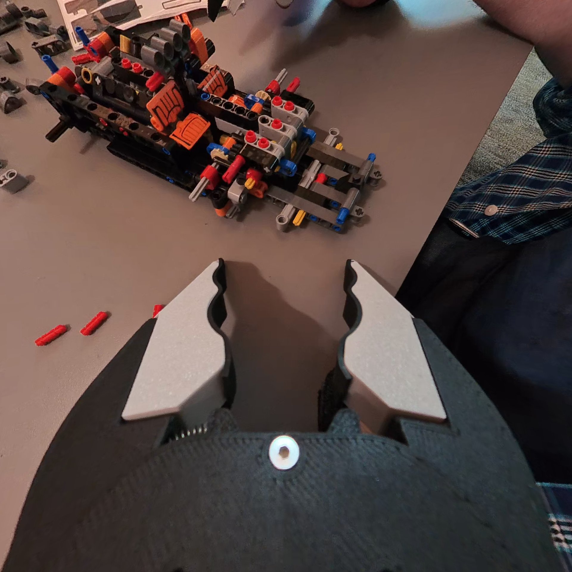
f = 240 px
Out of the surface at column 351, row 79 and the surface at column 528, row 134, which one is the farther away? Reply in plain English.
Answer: Looks like the surface at column 528, row 134.
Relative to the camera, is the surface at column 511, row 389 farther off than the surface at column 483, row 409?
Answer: yes
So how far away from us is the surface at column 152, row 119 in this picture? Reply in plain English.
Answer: Somewhere near 0.139 meters.
